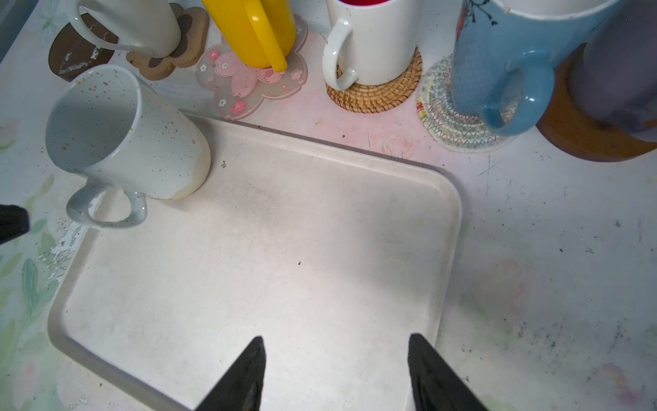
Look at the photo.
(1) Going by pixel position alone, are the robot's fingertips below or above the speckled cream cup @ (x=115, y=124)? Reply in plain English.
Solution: In the photo, the robot's fingertips are below the speckled cream cup @ (x=115, y=124).
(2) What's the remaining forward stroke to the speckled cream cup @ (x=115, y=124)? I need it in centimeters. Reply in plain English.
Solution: Along the tool axis, the speckled cream cup @ (x=115, y=124) sits beyond the tool tip by 17.6 cm.
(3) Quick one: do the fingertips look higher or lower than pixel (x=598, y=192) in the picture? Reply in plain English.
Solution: In the picture, the fingertips appear lower than pixel (x=598, y=192).
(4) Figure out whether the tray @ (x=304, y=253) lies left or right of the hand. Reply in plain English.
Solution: The side of the gripper that the tray @ (x=304, y=253) is on is the left.
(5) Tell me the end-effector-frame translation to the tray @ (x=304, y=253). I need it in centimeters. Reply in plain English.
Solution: In the end effector's own frame, reaching the tray @ (x=304, y=253) takes a move of 2.8 cm to the left, 4.8 cm down and 12.5 cm forward.
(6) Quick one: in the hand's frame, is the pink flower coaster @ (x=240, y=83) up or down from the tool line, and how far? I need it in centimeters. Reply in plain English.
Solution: The gripper's vertical error to the pink flower coaster @ (x=240, y=83), expressed in its own frame, is 9.5 cm up.
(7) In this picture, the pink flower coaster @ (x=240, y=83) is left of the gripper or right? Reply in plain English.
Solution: With the gripper as reference, the pink flower coaster @ (x=240, y=83) sits to the left.
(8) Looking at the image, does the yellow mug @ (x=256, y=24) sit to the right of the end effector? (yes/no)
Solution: no
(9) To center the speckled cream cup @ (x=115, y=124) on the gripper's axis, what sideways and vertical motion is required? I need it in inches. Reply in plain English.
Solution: The sideways and vertical offset from the gripper's axis to the speckled cream cup @ (x=115, y=124) is 8.5 in to the left and 2.3 in up.
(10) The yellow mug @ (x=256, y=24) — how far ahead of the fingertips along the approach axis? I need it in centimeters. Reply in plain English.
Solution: Projected onto the approach axis, the distance from the fingertips to the yellow mug @ (x=256, y=24) comes to 18.9 cm.
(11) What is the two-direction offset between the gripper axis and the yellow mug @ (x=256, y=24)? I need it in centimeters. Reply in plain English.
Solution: The alignment correction needed for the yellow mug @ (x=256, y=24) in gripper coordinates is 6.9 cm to the left and 13.6 cm up.
